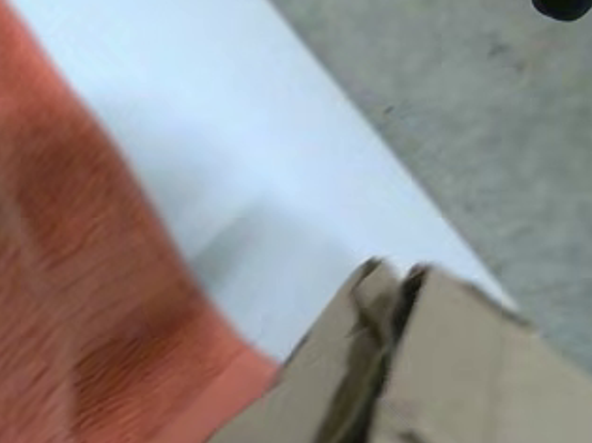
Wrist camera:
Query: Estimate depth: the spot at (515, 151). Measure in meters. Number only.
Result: 0.544
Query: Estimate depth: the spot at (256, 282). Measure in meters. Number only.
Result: 0.299
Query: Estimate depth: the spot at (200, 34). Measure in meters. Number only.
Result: 0.406
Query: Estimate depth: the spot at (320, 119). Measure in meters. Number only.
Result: 0.478
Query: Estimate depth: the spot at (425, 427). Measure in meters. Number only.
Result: 0.200
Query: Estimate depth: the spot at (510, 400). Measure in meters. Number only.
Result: 0.251
